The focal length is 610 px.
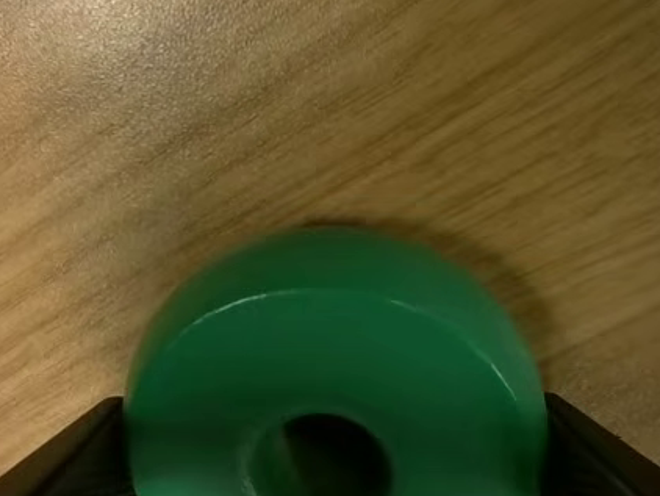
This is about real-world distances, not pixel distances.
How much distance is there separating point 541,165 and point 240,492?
5.8 cm

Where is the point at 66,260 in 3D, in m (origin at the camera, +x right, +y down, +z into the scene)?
(-0.040, 0.002, 0.093)

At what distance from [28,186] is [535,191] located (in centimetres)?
7.3

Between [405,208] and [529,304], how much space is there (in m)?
0.023

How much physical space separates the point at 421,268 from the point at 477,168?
0.017 metres

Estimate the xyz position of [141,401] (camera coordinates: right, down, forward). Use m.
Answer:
(-0.024, 0.019, 0.078)

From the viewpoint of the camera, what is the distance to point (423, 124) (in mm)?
81

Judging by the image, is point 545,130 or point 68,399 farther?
point 68,399

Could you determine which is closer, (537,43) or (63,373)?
(537,43)

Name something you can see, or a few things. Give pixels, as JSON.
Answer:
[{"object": "dark green ring", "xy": [183, 471]}]

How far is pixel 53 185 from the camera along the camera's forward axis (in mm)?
89

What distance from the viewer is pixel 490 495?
7.6cm

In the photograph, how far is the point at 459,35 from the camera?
0.076 meters

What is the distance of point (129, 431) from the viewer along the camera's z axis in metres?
0.080

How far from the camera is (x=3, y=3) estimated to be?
80 millimetres

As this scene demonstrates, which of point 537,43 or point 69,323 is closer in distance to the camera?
point 537,43

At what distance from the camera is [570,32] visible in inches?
2.94

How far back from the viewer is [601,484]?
0.069 m
